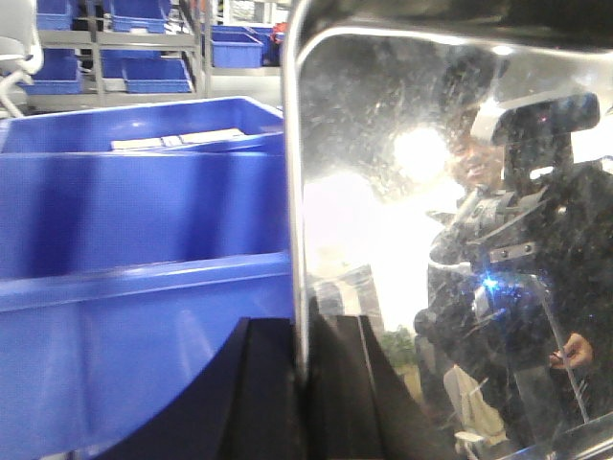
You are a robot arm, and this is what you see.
Input: Distance from camera: which is greater, the silver tray seen at [430, 192] or pixel [494, 425]?
Output: Pixel [494, 425]
Input: Distance from camera: which is greater, pixel [216, 357] or pixel [323, 182]?
Output: Pixel [323, 182]
Input: Distance from camera: which is greater, pixel [504, 18] or pixel [591, 402]?
Output: Pixel [591, 402]
Input: Compute the depth of pixel [107, 440] in camera coordinates. Give it in centimeters.
Output: About 40.5cm
Input: Depth reading at pixel [109, 438] (centimeters)?
Output: About 40.6cm
